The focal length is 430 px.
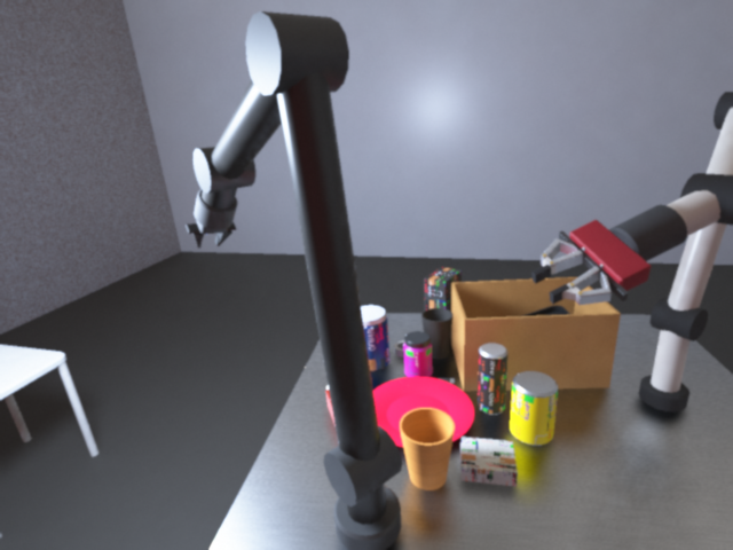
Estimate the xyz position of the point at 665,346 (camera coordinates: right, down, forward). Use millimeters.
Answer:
(553, 132, 791)

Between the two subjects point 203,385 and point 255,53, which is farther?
point 203,385

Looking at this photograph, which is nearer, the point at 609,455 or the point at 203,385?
the point at 609,455

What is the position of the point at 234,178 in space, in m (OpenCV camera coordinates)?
(-0.223, -0.163, 0.722)

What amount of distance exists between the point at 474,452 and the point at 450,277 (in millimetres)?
455

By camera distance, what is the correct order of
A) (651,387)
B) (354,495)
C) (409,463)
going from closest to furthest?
(354,495) → (409,463) → (651,387)

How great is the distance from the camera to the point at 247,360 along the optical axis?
2347 mm

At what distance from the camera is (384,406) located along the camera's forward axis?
87.7 centimetres

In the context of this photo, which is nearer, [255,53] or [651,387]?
[255,53]

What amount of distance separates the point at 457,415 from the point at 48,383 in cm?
237.8

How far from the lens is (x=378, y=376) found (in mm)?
991

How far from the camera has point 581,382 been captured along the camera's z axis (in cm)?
89.2

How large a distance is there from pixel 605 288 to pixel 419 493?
0.42 meters

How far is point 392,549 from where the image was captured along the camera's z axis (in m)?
0.60

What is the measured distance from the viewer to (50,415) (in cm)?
200.9

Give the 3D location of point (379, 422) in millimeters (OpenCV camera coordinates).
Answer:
(25, 284, 827)

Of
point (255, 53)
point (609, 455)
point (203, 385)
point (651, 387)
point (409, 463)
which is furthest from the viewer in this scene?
point (203, 385)

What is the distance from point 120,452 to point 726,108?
2.15m

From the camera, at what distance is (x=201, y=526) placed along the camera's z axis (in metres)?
1.39

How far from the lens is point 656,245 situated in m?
0.53

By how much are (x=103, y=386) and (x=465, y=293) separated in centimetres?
204.2

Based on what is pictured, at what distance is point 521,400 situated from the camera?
73.7cm

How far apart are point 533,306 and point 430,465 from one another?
544 mm
